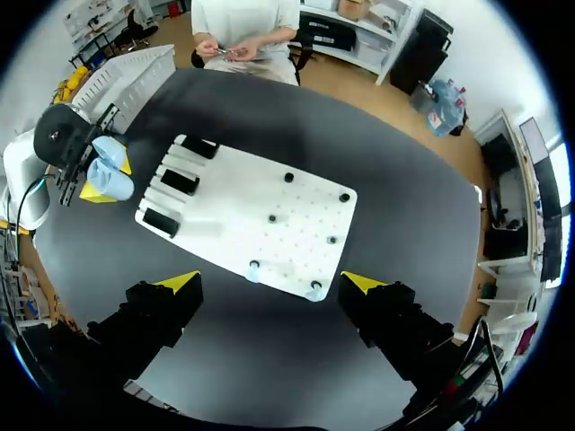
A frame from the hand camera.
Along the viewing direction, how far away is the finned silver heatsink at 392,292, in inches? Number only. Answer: no finned silver heatsink visible
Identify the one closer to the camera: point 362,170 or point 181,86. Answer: point 362,170
